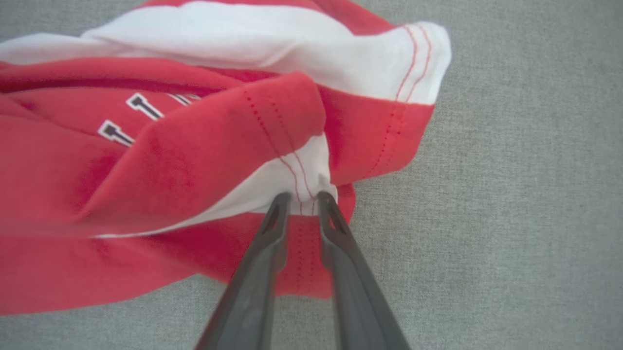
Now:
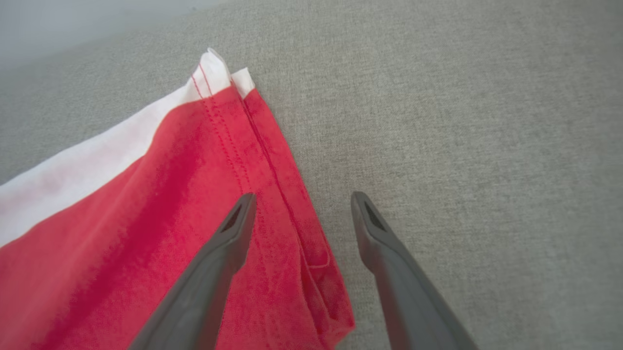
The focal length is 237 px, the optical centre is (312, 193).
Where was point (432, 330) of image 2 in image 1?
on the gripper
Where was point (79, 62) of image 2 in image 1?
out of view
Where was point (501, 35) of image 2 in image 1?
out of view
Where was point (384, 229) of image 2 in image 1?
on the gripper
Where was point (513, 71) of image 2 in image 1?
out of view
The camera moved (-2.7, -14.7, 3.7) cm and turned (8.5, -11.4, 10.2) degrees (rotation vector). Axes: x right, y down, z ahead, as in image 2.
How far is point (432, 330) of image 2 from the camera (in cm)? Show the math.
Same point in image 1: it moves with the camera, so can't triangulate
Depth: about 5.6 cm
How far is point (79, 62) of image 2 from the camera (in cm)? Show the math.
Same point in image 1: out of view, so can't triangulate
Depth: about 19.8 cm
